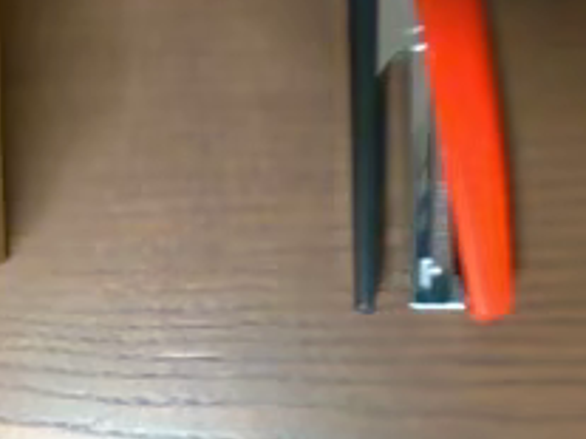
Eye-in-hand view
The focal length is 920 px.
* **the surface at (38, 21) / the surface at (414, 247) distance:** 0.12m
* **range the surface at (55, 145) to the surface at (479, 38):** 0.12m
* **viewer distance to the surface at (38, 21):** 0.26m
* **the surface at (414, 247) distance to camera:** 0.24m
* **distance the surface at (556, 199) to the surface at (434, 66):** 0.05m
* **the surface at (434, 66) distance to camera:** 0.23m
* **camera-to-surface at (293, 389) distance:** 0.25m
